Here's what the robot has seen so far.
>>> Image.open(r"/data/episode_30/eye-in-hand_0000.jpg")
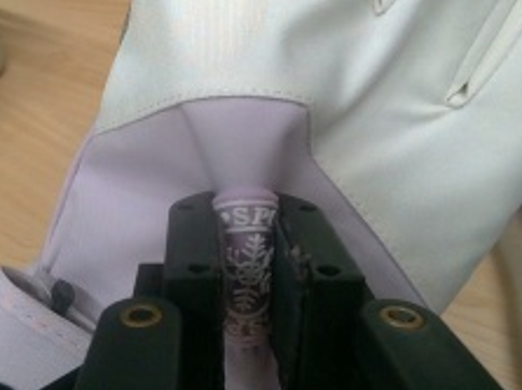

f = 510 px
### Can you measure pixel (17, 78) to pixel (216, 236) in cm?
Around 37.9 cm

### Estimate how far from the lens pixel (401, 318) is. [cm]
Around 7.5 cm

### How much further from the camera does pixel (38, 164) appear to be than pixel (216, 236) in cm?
Around 25.7 cm

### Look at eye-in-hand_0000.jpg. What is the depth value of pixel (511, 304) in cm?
Around 27.4 cm

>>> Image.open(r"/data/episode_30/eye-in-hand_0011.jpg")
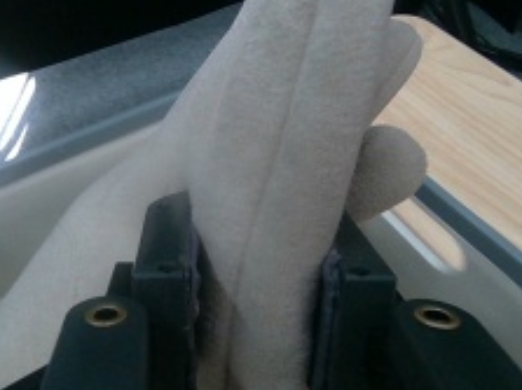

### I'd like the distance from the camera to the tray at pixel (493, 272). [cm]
Around 21.0 cm

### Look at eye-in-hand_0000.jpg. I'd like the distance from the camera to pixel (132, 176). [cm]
Around 10.8 cm

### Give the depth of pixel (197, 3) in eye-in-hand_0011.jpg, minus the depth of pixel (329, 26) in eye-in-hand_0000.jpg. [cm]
111.8 cm

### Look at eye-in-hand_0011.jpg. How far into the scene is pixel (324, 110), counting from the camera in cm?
Around 8.6 cm

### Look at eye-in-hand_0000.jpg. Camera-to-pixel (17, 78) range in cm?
Around 39.5 cm

